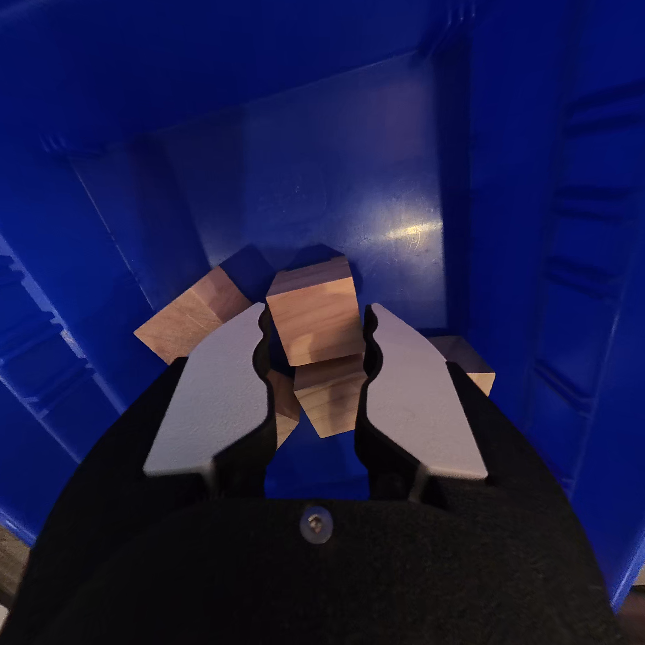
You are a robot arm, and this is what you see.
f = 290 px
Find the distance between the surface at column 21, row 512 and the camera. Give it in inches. about 4in
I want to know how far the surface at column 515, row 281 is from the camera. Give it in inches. about 5in
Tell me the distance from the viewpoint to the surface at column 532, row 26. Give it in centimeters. about 9cm
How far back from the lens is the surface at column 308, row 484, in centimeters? about 24cm
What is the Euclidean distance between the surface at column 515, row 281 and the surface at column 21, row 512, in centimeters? about 21cm
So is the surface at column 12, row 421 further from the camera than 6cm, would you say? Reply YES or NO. YES
